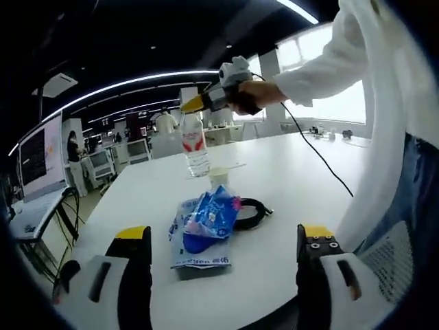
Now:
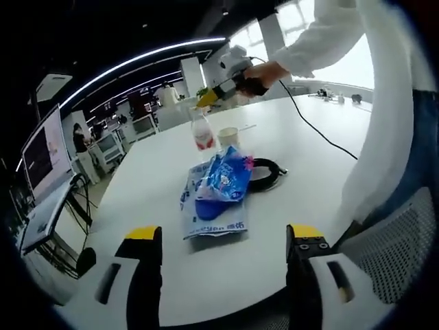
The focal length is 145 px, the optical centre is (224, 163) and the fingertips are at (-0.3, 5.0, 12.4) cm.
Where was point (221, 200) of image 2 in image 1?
[208, 236]
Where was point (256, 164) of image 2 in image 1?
[244, 203]
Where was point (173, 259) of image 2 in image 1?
[160, 285]
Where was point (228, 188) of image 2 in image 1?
[215, 225]
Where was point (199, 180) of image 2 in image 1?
[188, 215]
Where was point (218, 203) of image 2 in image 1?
[205, 239]
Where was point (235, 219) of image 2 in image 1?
[220, 254]
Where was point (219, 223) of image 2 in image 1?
[205, 257]
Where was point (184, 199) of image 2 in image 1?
[173, 231]
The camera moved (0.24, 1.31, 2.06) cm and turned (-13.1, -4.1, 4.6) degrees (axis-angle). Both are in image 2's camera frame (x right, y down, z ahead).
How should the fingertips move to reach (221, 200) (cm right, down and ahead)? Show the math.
Same point in image 1: (208, 236)
Lens distortion: small
With the camera's turn undone = (208, 236) rotated by (13.1, 4.1, -4.6) degrees = (223, 199)
Parallax in x = 223 − 221 = 2 px, too small to triangulate
Depth ≈ 26.1 cm
Right of the camera = (x − centre x) × depth ÷ focal length = (221 − 224) × 26.1 ÷ 145 = -0.5 cm
Down from the camera = (y − centre y) × depth ÷ focal length = (200 − 163) × 26.1 ÷ 145 = 6.7 cm
Offset = (right, down, depth) − fingertips = (-0.5, 6.7, 26.1) − (-0.3, 5.0, 12.4) = (-0.2, 1.7, 13.7) cm
Would closing now pinch that exact spot? no
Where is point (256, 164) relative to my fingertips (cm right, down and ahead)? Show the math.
Same point in image 1: (244, 203)
Lens distortion: small
With the camera's turn undone = (244, 203) rotated by (13.1, 4.1, -4.6) degrees = (256, 167)
Parallax in y = 167 − 164 = 3 px, too small to triangulate
Depth ≈ 36.4 cm
Right of the camera ≈ 8.4 cm
Down from the camera ≈ 0.3 cm
Offset = (right, down, depth) − fingertips = (8.4, 0.3, 36.4) − (-0.3, 5.0, 12.4) = (8.7, -4.7, 24.0) cm
Would closing now pinch that exact spot? no
